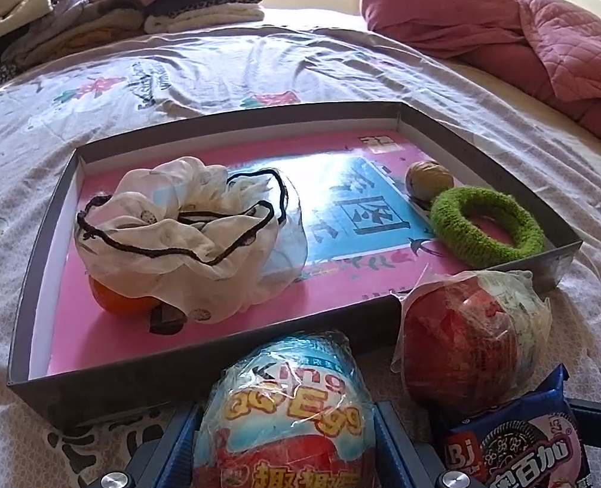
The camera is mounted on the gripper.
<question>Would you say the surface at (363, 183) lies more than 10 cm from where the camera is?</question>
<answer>Yes</answer>
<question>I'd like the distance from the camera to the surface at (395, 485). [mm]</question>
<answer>76 mm</answer>
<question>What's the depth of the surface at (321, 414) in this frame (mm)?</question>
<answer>83 mm</answer>
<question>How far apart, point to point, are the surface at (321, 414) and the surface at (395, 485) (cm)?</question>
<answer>2.8 cm</answer>
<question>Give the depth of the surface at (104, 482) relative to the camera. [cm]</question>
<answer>6.4 cm</answer>
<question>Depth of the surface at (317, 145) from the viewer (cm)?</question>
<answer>30.9 cm</answer>
